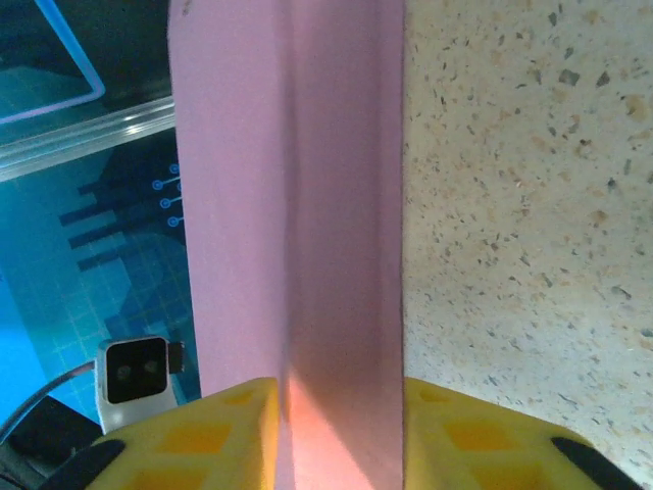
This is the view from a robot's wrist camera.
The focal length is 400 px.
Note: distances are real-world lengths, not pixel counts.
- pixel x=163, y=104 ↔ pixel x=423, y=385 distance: 76.4 centimeters
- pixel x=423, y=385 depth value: 8.4 centimeters
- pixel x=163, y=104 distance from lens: 71.6 centimeters
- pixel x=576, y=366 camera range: 11.9 centimeters
